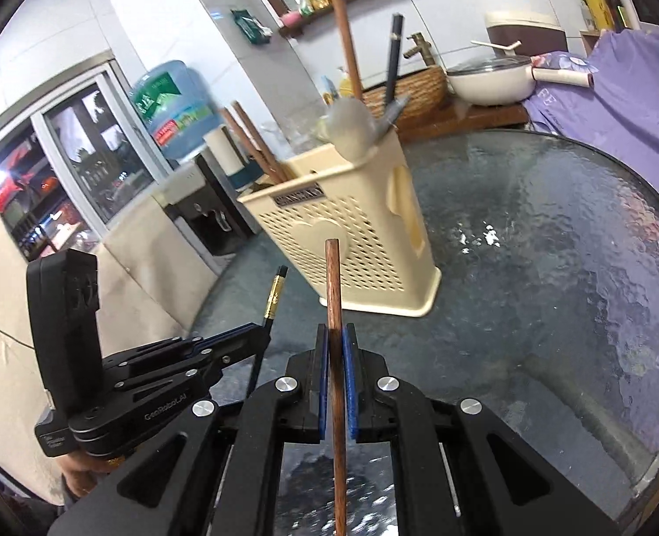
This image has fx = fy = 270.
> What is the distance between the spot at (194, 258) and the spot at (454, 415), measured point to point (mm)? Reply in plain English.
distance from the spot at (194, 258) to the spot at (454, 415) is roughly 1206 millimeters
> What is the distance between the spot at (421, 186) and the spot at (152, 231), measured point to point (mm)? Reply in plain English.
distance from the spot at (421, 186) to the spot at (152, 231) is roughly 1022 millimeters
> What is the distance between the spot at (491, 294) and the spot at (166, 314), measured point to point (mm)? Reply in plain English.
distance from the spot at (491, 294) to the spot at (166, 314) is roughly 1123 millimeters
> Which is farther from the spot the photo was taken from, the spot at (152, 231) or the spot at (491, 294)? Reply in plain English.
Of the pair the spot at (152, 231) and the spot at (491, 294), the one farther out is the spot at (152, 231).
